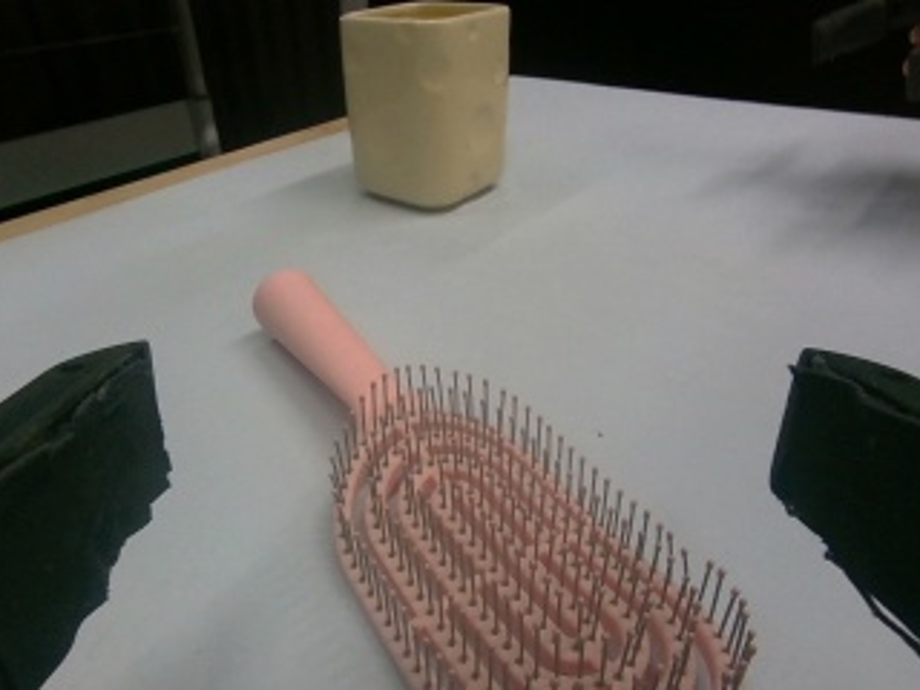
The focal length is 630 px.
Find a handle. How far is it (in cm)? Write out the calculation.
Pixel: (300, 317)
Opposite edges: (296, 359), (340, 314)
Apparent span = √((340 − 296)² + (359 − 314)²) = 63 px
Real span ≈ 2.5 cm
Depth = focal length × real span / apparent span = 630 × 2.5 / 63 = 25.0 cm
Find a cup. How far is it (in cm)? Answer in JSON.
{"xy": [424, 50], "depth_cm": 34.4}
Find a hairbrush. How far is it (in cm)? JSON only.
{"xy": [527, 587], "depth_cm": 16.3}
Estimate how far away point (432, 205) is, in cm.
39.5
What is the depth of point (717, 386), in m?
0.244
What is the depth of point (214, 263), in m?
0.356
